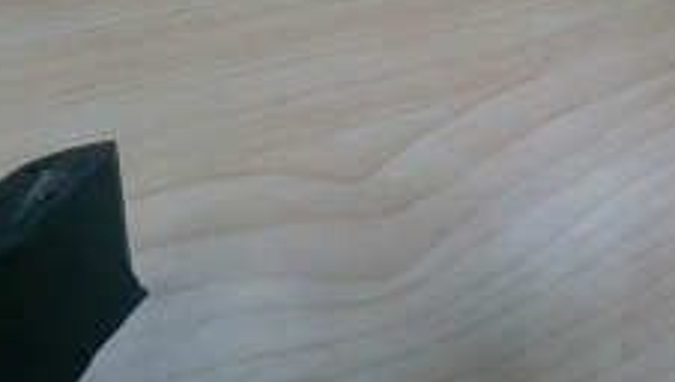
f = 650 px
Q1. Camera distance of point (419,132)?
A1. 15.9 cm

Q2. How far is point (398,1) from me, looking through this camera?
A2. 18.4 cm

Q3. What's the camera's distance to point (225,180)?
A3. 15.1 cm

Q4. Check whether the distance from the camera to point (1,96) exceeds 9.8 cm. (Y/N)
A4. Y

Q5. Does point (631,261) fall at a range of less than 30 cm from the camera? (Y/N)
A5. Y

